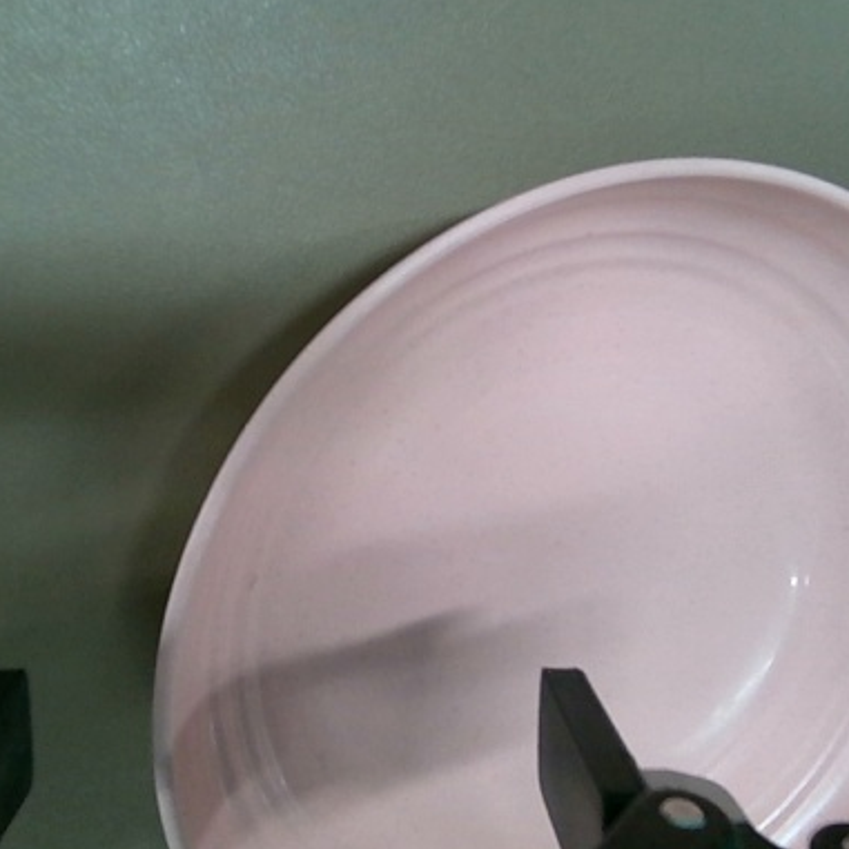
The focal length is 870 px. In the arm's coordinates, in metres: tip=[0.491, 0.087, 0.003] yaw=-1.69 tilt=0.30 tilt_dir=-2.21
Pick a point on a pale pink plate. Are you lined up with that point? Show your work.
Pale pink plate: pixel (674, 431)
Going straight down, the gripper lands at: (276, 658)
Offset right in the picture ~ 0.090 m
Offset up in the picture ~ 0.038 m
Picture right, in the arm's axes = (cos(yaw), sin(yaw)) = (cos(-1.69), sin(-1.69)) = (-0.119, -0.993)
Picture up, in the arm's axes = (-sin(yaw), cos(yaw)) = (0.993, -0.119)
Move = offset right * picture right + offset up * picture up = 0.090 * (-0.119, -0.993) + 0.038 * (0.993, -0.119) = (0.027, -0.094) m
Goal = tip + move = (0.491, 0.087) + (0.027, -0.094) = (0.518, -0.007) m
Distance to move = sqrt(0.027**2 + (-0.094)**2) = 0.098 m
Lined up (within 0.02 m)? 0.098 >= 0.02, so no
